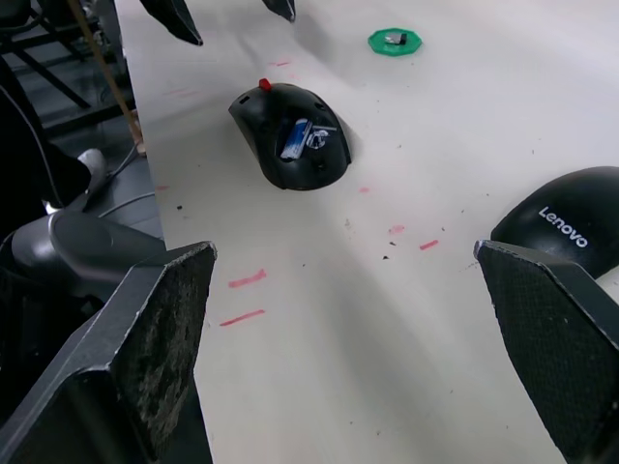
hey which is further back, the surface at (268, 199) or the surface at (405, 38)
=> It would be the surface at (405, 38).
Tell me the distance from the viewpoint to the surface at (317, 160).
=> 0.235 m or so.
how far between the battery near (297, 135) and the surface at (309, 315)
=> Roughly 0.114 m.
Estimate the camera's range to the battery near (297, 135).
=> 0.239 m, roughly.
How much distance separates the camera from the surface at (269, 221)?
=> Maybe 0.228 m.
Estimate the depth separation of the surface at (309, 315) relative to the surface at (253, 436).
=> The surface at (309, 315) is farther by 0.031 m.
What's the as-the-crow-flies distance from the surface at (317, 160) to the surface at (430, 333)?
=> Roughly 0.120 m.
